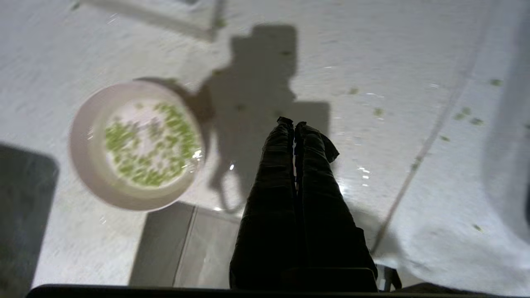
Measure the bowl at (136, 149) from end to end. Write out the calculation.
Real span ≈ 12.6 cm
Edges: (118, 83), (154, 210)
Span in the image = √((154 - 118)² + (210 - 83)²) = 132 px
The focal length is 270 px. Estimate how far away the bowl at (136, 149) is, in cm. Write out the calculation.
Depth = focal length × real span / span in the image = 270 × 12.6 / 132 = 25.8 cm
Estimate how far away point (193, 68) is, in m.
0.29
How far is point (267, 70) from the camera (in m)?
0.30
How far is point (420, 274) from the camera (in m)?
0.33
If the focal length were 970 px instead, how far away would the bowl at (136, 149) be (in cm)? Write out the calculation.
Depth = focal length × real span / span in the image = 970 × 12.6 / 132 = 92.6 cm
